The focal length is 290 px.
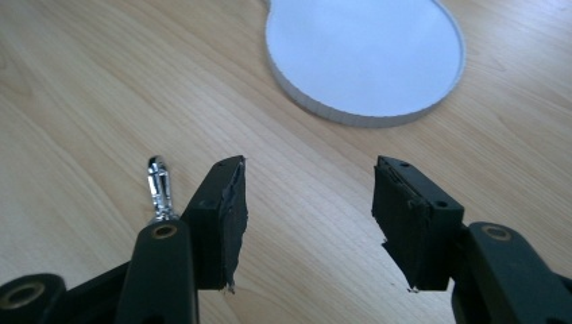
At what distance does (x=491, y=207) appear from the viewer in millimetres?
205

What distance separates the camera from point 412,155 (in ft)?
0.718

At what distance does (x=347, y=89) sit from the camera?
22.5cm

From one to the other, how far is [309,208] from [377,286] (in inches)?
2.52

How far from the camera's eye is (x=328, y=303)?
6.97 inches

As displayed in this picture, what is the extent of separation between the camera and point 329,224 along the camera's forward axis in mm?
196

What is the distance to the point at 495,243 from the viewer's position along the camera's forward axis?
0.202ft

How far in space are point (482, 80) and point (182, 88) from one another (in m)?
0.253

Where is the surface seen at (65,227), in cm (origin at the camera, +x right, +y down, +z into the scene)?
(-14.4, 4.3, 19.1)

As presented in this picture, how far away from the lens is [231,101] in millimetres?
233

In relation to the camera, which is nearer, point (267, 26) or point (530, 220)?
point (530, 220)

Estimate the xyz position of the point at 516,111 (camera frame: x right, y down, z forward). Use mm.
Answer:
(189, -41, 238)

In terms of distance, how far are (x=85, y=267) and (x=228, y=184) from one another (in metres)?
0.159

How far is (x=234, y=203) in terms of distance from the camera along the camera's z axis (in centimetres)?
8.0

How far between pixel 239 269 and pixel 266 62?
0.167 metres

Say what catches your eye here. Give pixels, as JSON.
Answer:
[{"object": "key ring", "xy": [161, 184]}]

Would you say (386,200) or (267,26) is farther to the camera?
(267,26)

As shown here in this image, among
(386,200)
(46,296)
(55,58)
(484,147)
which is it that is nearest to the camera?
(46,296)
